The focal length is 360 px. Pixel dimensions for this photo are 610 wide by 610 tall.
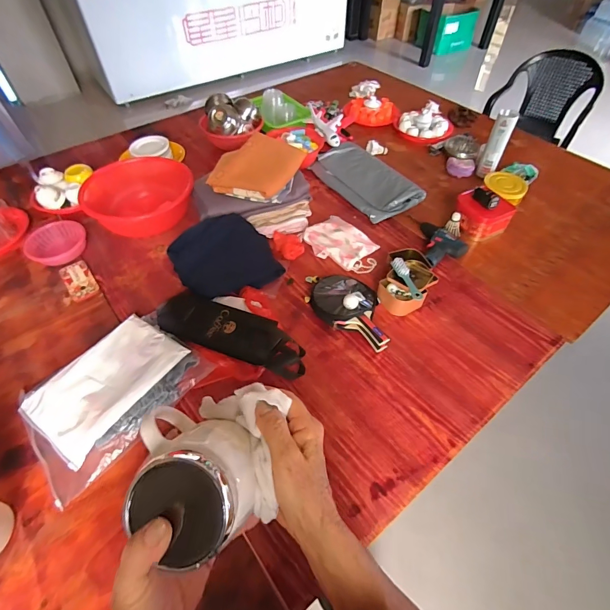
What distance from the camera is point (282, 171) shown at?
113.1cm

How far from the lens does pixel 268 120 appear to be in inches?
63.28

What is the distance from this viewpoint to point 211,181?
3.639 ft

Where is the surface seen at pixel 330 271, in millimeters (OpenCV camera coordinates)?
(78, -99, 1092)

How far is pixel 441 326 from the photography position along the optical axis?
38.17 inches

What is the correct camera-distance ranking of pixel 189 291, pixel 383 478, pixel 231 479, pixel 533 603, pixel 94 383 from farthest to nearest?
pixel 533 603 → pixel 189 291 → pixel 94 383 → pixel 383 478 → pixel 231 479

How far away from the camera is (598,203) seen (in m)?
1.21

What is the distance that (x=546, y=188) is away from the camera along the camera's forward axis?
1.33 metres

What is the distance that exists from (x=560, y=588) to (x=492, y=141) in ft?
4.85

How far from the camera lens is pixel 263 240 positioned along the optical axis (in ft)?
3.43

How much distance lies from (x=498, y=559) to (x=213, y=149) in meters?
1.92

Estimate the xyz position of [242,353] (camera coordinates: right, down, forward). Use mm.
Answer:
(-146, 112, 847)

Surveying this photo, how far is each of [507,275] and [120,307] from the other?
3.656 feet

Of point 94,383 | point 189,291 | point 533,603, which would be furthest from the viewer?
point 533,603

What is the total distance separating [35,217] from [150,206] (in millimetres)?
391

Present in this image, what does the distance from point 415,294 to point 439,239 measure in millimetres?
282

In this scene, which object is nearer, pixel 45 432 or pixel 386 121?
pixel 45 432

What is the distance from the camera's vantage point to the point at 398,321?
0.97m

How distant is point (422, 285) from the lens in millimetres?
964

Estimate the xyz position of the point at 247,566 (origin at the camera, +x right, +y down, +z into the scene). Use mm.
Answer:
(-98, 440, 614)

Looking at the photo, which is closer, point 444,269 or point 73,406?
point 73,406

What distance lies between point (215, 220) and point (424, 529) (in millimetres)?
1346

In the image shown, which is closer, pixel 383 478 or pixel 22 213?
pixel 383 478
